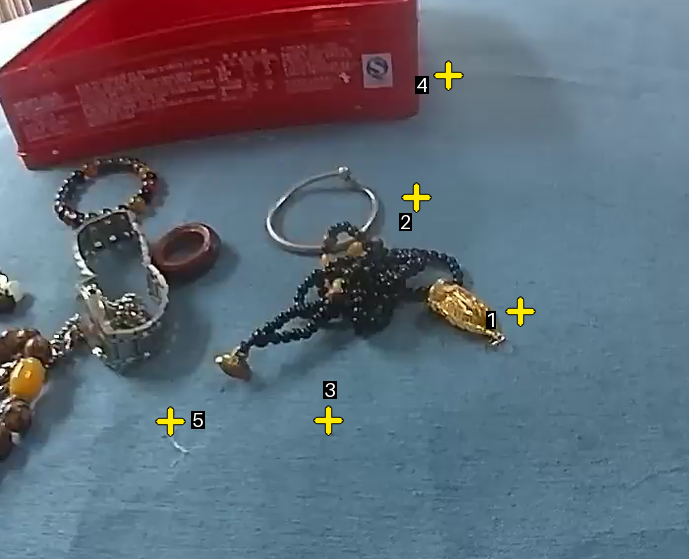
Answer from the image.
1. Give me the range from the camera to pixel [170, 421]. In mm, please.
Around 188 mm.
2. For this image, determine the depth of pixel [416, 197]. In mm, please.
I'd estimate 267 mm.
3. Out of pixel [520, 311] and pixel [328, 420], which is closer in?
Pixel [328, 420] sits closer.
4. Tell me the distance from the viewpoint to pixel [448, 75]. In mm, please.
Close to 370 mm.
